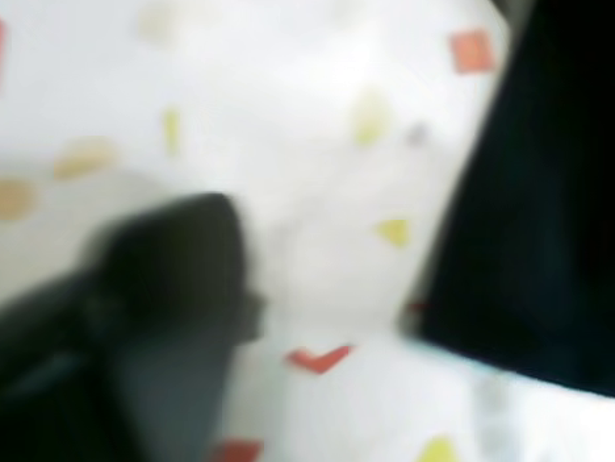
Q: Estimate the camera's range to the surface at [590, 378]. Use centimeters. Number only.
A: 14.2
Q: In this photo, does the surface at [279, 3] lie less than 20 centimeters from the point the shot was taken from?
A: yep
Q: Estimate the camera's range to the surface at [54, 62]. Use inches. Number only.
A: 5.3
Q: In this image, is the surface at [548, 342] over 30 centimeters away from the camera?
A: nope
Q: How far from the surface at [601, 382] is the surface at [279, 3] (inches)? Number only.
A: 3.9
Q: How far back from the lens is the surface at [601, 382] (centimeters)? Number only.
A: 14.2
